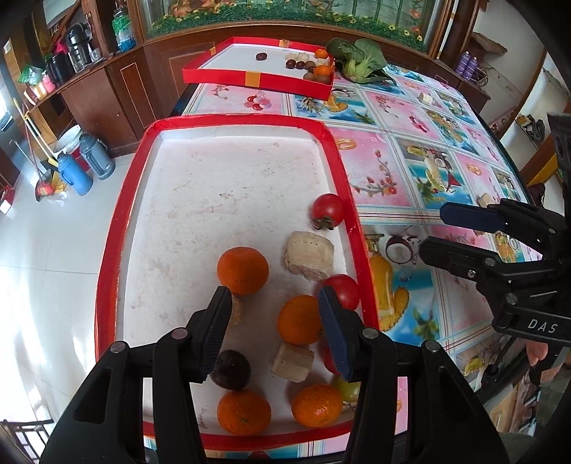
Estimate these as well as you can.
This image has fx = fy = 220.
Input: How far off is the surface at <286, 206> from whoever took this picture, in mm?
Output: About 201 millimeters.
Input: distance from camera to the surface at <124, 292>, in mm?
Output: Depth: 148 millimeters.
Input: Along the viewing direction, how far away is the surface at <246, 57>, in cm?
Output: 36.2 centimeters from the camera.
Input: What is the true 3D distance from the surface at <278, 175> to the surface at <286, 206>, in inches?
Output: It comes to 1.5 inches.
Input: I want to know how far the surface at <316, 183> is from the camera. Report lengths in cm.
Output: I'd estimate 21.8 centimeters.
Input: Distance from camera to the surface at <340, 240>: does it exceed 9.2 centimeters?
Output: yes
